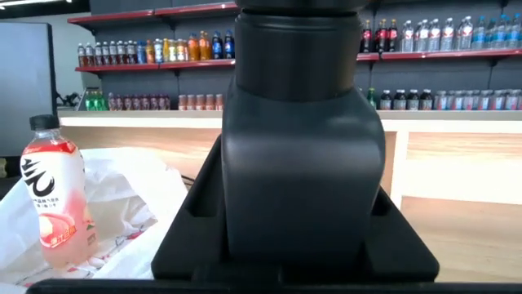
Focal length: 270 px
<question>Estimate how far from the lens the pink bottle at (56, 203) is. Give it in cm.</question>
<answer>Maybe 34.6 cm.</answer>
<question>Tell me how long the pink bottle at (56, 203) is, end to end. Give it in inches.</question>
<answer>My estimate is 7.6 in.</answer>
